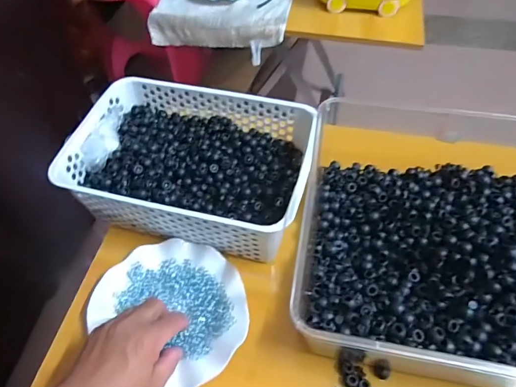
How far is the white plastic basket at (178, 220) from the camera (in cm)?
53.8
